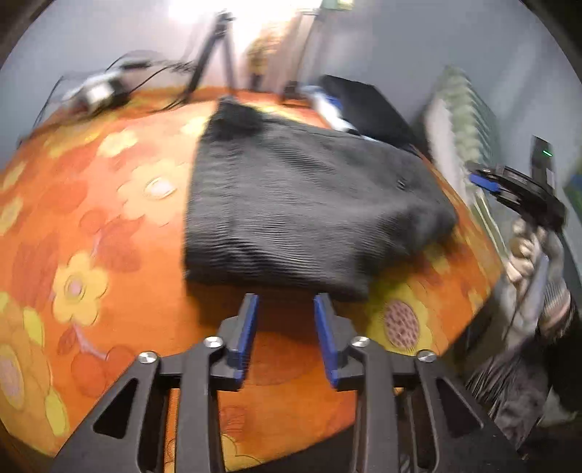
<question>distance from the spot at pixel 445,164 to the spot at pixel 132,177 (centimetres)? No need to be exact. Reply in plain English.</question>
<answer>As the crow flies, the spot at pixel 445,164 to the spot at pixel 132,177 is 86 cm.</answer>
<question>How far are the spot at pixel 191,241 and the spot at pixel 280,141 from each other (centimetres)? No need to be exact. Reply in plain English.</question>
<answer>The distance from the spot at pixel 191,241 to the spot at pixel 280,141 is 18 cm.</answer>
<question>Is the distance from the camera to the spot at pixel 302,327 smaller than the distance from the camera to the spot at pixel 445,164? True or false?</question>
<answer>True.</answer>
